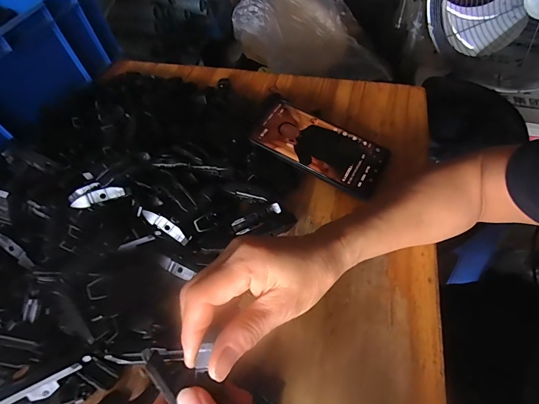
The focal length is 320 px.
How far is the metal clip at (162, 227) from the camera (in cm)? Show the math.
Edge pixels: (141, 210), (188, 241)
Real size across the line of sight ≈ 5.5 cm
Size in the image = sqrt((188 - 141)^2 + (241 - 210)^2) = 56 px
Distance from the camera = focal length * real size / size in the image = 320 * 5.5 / 56 = 31.4 cm
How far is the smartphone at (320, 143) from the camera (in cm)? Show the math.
Edge pixels: (261, 119), (381, 179)
Real size across the line of sight ≈ 16.4 cm
Size in the image = sqrt((381 - 261)^2 + (179 - 119)^2) = 134 px
Distance from the camera = focal length * real size / size in the image = 320 * 16.4 / 134 = 39.2 cm
